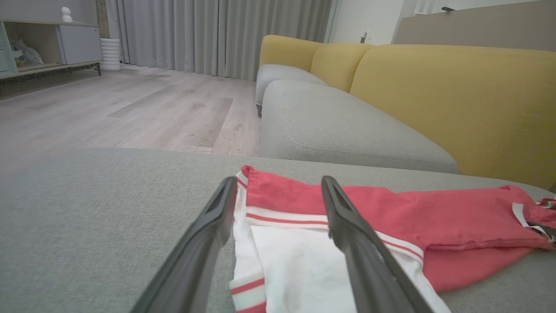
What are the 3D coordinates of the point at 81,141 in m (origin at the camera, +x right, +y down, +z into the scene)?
(-0.958, -0.073, 1.018)

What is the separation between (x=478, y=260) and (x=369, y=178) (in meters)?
0.175

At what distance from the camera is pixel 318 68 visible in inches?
88.94

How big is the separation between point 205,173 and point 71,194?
14.3 cm

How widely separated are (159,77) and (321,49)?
1950 millimetres

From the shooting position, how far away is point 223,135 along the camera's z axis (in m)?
1.353

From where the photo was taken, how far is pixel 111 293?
137 mm

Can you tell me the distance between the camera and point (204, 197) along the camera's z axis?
24.2 cm

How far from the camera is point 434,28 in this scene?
1253 mm

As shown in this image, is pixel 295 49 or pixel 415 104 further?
pixel 295 49

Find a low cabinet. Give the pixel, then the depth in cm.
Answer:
(49,47), 171.0 cm

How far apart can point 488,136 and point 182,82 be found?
275.7 centimetres

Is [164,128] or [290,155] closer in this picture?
[290,155]

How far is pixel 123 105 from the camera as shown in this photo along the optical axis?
1.566m

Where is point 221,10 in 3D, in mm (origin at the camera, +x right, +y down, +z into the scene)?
(-778, -2017, 3003)

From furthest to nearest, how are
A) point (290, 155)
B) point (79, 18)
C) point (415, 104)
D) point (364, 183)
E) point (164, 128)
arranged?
point (79, 18) > point (164, 128) > point (415, 104) > point (290, 155) > point (364, 183)

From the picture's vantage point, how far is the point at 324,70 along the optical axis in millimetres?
2075

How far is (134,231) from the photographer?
187 mm
